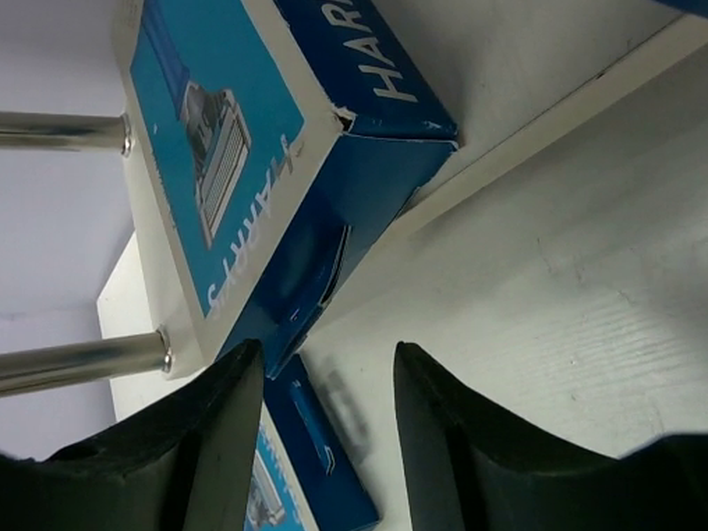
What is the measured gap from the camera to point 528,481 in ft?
0.144

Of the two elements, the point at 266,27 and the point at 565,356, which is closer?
the point at 266,27

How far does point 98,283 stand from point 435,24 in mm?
812

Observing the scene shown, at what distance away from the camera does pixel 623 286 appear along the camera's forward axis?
168mm

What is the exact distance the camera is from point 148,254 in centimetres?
36.5

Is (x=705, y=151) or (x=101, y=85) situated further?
(x=101, y=85)

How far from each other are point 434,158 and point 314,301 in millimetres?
56

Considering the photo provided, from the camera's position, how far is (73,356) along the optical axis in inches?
12.38

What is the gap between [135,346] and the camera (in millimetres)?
335

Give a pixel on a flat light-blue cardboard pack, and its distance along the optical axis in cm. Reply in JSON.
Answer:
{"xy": [248, 123], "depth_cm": 15.1}

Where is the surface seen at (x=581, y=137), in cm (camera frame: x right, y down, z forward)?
(7.1, -4.0, 17.5)

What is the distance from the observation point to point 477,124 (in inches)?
5.03

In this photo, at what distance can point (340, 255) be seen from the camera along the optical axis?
150 mm

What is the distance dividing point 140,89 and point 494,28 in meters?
0.168

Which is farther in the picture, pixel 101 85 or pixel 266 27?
pixel 101 85

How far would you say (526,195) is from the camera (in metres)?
0.193

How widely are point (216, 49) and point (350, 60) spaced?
0.187ft

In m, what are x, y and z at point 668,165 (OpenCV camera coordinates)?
(0.087, -0.028, 0.155)
